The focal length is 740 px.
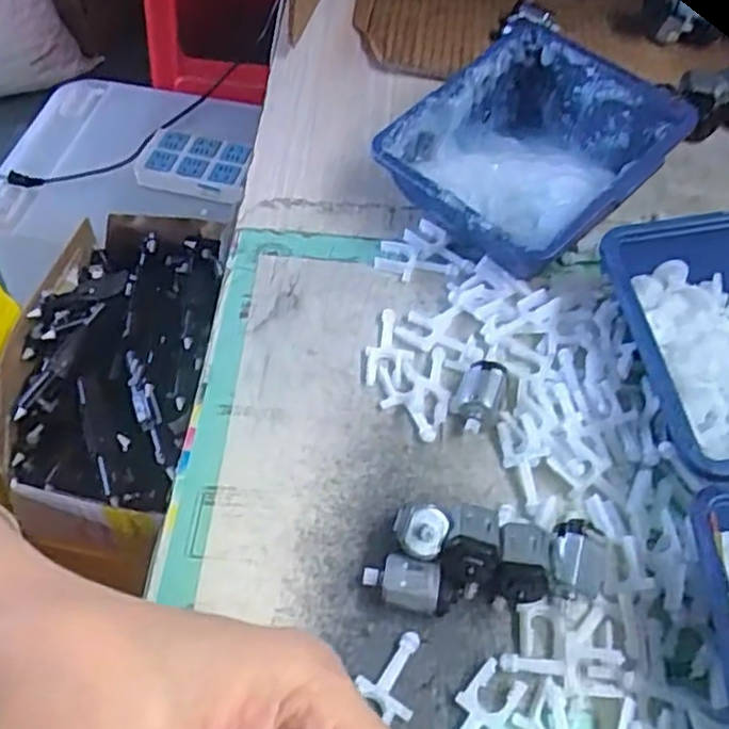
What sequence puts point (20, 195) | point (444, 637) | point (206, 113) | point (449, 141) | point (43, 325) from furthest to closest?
point (206, 113), point (20, 195), point (43, 325), point (449, 141), point (444, 637)

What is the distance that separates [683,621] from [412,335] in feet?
0.528

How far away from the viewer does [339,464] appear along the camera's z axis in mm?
309

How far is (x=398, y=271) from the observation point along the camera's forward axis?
1.208 ft

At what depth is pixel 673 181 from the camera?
1.374 feet

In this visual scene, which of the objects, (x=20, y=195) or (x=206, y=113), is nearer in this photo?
(x=20, y=195)

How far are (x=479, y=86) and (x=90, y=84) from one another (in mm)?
893

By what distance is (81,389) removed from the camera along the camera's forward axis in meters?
0.644

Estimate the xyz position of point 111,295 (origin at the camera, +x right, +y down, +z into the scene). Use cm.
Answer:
(-24.4, -6.6, 71.7)

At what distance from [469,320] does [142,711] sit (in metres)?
0.243

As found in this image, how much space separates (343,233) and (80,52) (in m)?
1.572

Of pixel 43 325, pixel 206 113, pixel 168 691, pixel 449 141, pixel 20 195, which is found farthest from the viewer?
pixel 206 113

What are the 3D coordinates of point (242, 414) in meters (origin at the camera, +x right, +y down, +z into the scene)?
(-0.052, 0.021, 0.320)

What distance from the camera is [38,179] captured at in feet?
3.192

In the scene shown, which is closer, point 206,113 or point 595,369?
point 595,369

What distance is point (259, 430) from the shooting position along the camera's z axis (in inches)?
12.43

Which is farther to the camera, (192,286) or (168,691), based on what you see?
(192,286)

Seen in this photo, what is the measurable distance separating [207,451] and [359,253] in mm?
133

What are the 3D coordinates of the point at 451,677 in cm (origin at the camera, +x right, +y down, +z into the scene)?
(3.1, 11.0, 26.2)

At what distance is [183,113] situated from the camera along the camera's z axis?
1081 millimetres

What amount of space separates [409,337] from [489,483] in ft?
0.257

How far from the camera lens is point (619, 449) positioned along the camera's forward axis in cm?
30.8

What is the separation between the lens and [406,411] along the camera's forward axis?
322mm
